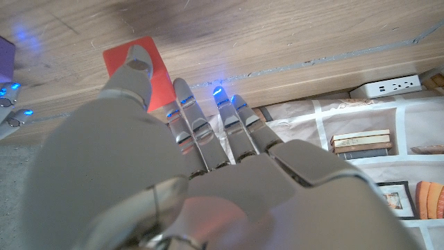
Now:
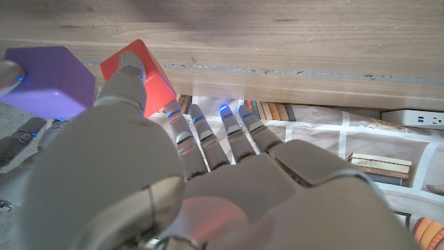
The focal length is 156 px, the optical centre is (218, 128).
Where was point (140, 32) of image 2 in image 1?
[97, 74]
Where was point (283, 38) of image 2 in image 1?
[214, 49]
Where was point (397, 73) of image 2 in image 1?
[328, 53]
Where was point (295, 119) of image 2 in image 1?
[271, 118]
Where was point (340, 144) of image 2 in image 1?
[319, 130]
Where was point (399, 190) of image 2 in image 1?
[388, 160]
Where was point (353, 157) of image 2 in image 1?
[335, 140]
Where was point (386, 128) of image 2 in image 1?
[354, 104]
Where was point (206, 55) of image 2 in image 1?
hidden
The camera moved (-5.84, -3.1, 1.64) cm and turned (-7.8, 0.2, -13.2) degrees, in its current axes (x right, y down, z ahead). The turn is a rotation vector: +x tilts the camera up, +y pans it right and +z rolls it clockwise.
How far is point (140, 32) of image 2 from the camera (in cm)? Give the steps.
In image 1: (97, 74)
Lens distortion: small, but non-square pixels can throw off triangulation
Estimated depth ≈ 21.2 cm
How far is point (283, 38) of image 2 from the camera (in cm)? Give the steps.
In image 1: (214, 49)
Lens distortion: small, but non-square pixels can throw off triangulation
Estimated depth ≈ 19.0 cm
